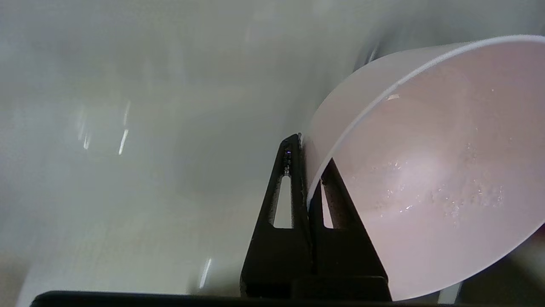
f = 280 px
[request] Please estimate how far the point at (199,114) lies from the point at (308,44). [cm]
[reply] It comes to 15 centimetres.
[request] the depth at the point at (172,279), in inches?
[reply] 14 inches from the camera.
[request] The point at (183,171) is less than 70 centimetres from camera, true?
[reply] yes
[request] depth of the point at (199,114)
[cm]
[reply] Roughly 32 centimetres.
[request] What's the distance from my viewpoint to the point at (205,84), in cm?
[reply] Maybe 32 centimetres.
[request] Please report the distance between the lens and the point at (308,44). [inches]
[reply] I'd say 12 inches.
